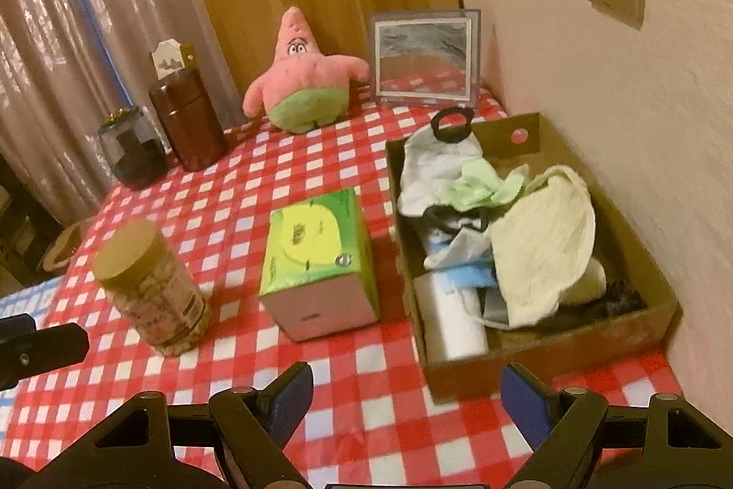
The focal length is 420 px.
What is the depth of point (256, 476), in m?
0.065
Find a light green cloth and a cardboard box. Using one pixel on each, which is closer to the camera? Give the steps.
Light green cloth: pixel (478, 187), depth ~ 43.6 cm
Cardboard box: pixel (319, 285), depth ~ 35.7 cm
Depths: 35.7 < 43.6
Answer: cardboard box
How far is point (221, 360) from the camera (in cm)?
41.4
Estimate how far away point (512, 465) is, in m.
0.287
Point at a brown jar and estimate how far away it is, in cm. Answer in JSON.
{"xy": [179, 98], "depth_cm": 64.7}
